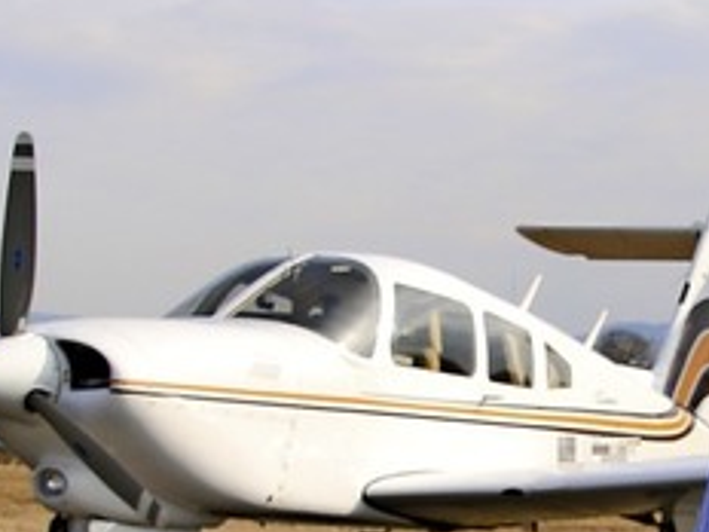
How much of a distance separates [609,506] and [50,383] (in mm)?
3763

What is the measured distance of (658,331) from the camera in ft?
50.5

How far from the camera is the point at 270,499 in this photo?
1145 cm

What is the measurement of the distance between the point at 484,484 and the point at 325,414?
1.12m

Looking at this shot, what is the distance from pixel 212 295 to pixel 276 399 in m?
0.84

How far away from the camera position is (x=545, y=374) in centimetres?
1306

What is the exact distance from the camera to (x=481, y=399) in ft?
41.0

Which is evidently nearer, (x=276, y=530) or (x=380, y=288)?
(x=380, y=288)

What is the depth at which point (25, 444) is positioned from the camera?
1087cm

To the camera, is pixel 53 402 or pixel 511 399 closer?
pixel 53 402

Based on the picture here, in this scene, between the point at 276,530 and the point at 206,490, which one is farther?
the point at 276,530

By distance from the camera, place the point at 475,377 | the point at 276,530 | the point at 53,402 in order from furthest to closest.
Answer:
the point at 276,530
the point at 475,377
the point at 53,402

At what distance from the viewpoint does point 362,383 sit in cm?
1173

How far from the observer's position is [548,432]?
42.7 feet

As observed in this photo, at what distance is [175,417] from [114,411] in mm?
359

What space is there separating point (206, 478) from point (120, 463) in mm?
503

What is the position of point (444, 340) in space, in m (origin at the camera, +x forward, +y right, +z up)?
(12.29, 0.54, -0.45)

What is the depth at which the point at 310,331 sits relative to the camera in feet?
38.1

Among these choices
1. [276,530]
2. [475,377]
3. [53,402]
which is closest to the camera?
[53,402]

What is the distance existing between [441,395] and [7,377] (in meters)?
2.98

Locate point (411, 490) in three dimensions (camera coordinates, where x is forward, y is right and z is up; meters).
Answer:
(11.78, 0.32, -1.28)

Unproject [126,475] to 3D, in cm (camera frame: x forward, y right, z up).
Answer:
(1090, -119, -109)

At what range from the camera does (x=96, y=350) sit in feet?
34.5
